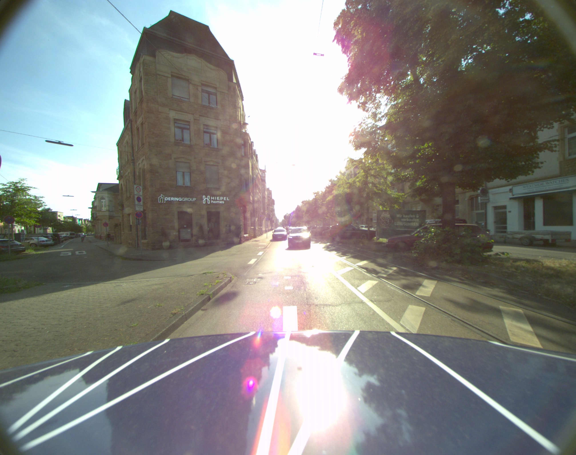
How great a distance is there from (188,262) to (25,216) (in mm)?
19686

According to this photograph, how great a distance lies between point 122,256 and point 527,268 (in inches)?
798

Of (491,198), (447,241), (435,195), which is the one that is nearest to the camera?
(447,241)

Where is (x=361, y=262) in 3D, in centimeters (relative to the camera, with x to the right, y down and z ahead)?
(314, 144, 875)

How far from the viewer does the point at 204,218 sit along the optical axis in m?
17.4

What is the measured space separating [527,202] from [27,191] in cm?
4118

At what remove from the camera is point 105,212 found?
39.0 meters

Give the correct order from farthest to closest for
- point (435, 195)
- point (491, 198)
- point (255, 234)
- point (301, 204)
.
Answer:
1. point (301, 204)
2. point (255, 234)
3. point (491, 198)
4. point (435, 195)

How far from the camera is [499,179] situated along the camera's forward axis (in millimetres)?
6312

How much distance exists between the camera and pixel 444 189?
7.15m

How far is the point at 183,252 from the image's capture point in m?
14.6

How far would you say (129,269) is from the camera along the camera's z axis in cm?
952

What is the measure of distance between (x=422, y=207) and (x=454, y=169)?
2252cm

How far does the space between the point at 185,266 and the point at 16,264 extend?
11.7 meters

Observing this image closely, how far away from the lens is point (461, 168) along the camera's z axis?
6435mm

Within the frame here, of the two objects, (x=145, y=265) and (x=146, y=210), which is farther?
(x=146, y=210)

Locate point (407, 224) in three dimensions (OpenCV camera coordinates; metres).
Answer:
(6.92, -0.31, 11.79)

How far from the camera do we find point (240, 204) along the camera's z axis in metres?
18.8

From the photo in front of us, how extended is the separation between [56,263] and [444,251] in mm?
20549

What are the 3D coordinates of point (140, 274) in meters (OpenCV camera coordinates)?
(-6.06, 1.79, 8.21)

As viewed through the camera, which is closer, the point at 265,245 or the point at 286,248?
the point at 286,248

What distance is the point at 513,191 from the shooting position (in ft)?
51.7

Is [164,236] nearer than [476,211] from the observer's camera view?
Yes
